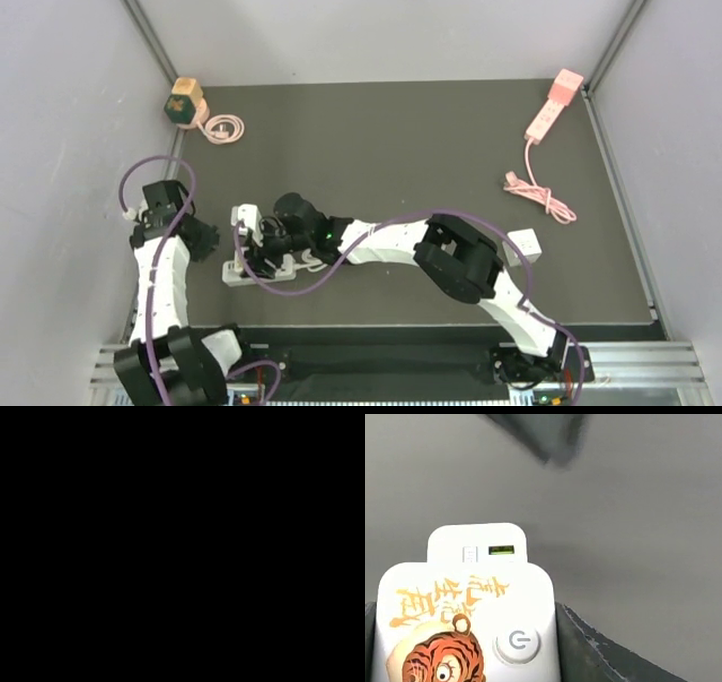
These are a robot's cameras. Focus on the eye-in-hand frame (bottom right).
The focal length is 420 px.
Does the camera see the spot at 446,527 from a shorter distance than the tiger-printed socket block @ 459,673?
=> no
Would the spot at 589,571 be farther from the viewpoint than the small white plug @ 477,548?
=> yes
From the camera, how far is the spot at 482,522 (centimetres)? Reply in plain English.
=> From the lens, the spot at 482,522 is about 24.3cm away.
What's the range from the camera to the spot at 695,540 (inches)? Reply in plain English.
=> The camera is separated from the spot at 695,540 by 9.9in.
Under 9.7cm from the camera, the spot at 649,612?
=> no
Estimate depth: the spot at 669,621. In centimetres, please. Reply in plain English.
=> The spot at 669,621 is at a depth of 23.0cm.
